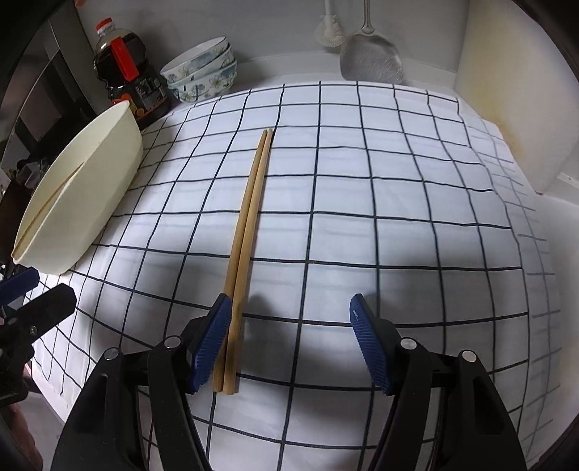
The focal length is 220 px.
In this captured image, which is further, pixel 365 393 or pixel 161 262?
pixel 161 262

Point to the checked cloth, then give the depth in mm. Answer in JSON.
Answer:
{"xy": [362, 181], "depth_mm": 169}

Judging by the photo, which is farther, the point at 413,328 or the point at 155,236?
the point at 155,236

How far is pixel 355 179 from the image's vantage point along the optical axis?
170mm

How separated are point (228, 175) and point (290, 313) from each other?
13.5 cm

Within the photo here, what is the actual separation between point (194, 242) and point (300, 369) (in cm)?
12.0

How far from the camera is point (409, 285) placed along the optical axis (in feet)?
0.418

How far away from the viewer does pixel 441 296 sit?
0.392 ft

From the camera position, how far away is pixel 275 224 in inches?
6.31

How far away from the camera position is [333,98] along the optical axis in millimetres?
218

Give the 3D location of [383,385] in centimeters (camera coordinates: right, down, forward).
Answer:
(3.3, 4.9, 6.3)

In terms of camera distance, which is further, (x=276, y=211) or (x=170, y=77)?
(x=170, y=77)

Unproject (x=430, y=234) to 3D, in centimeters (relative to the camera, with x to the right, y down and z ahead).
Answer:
(10.2, -0.9, 14.0)

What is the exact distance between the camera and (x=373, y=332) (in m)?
0.083

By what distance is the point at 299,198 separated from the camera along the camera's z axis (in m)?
0.168

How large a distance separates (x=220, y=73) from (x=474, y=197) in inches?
13.60

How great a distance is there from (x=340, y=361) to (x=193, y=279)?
113 millimetres

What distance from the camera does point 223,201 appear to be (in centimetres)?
17.8
